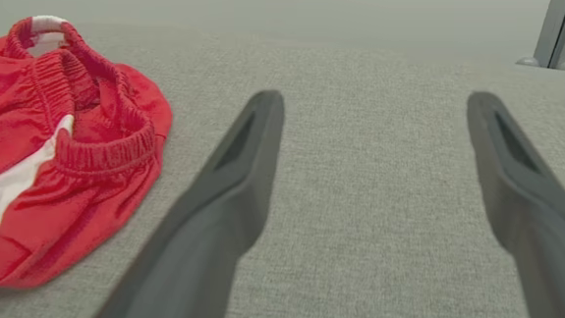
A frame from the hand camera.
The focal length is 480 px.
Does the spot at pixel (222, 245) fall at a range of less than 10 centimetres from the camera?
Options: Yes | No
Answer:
Yes
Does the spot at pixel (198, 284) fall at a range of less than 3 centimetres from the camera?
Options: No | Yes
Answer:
No
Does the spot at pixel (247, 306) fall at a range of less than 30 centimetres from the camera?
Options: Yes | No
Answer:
Yes
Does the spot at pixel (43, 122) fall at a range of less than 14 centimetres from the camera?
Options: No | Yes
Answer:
No
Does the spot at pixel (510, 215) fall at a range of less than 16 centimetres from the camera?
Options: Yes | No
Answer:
Yes
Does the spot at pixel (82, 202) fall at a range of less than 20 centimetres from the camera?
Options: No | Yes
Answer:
No
